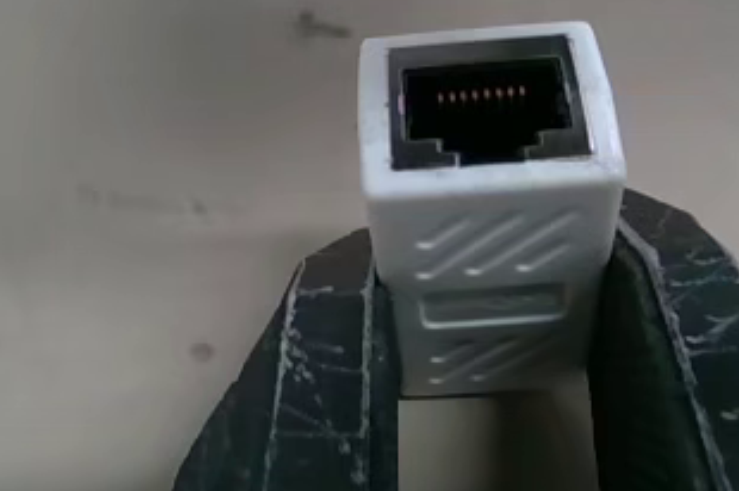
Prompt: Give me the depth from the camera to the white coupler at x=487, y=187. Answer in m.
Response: 0.073 m.

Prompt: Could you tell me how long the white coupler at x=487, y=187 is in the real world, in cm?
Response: 3.3 cm.

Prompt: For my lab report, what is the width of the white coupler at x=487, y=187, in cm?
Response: 2.0 cm.

